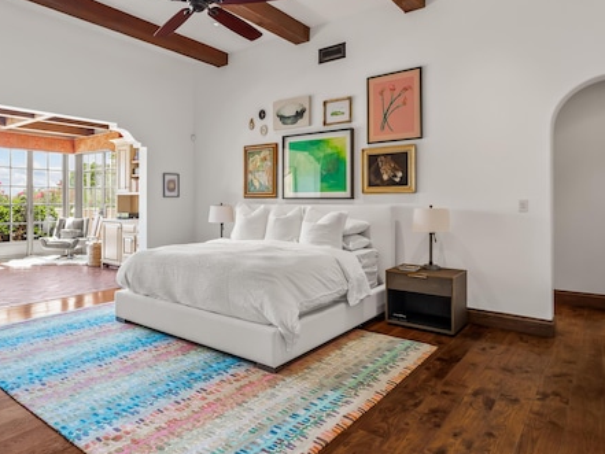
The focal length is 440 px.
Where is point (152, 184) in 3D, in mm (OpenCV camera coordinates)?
(-2082, -592, 5860)

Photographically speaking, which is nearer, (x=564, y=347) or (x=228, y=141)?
(x=564, y=347)

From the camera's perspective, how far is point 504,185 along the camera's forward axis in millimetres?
4144

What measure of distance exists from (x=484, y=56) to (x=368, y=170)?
155 centimetres

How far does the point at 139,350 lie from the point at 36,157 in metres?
7.10

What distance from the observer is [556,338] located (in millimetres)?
3963

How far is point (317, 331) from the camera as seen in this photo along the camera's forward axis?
3.36 meters

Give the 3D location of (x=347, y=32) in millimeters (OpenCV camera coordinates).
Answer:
(508, -2239, 4965)

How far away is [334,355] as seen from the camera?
10.9ft

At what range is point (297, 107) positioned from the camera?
17.6 feet

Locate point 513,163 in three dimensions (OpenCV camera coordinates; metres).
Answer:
(1.88, -0.58, 4.08)

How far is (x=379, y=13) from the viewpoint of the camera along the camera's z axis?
4.73 metres

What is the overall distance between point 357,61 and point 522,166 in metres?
2.08

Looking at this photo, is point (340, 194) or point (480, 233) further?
point (340, 194)

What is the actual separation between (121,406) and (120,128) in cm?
395

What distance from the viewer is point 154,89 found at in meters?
5.74

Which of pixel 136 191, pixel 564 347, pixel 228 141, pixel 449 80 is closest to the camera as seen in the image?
pixel 564 347

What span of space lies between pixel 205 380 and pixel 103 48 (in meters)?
4.27

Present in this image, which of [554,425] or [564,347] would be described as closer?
[554,425]

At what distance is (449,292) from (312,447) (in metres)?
2.21

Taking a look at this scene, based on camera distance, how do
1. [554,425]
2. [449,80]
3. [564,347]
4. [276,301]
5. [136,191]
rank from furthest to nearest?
[136,191] > [449,80] > [564,347] > [276,301] > [554,425]

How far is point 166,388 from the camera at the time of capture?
267 centimetres

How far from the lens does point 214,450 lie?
6.78 ft
